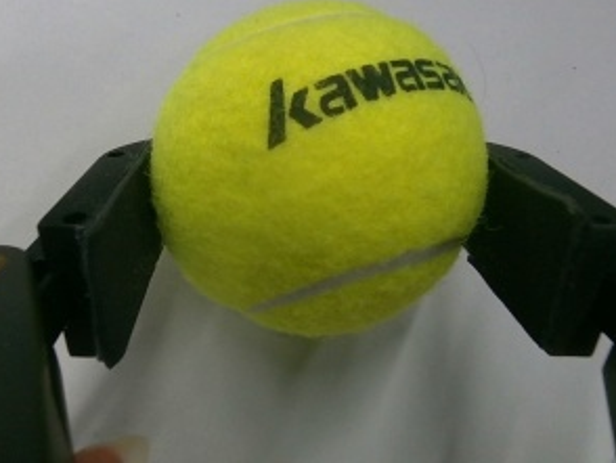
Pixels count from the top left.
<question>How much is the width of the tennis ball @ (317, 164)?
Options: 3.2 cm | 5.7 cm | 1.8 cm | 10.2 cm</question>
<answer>5.7 cm</answer>
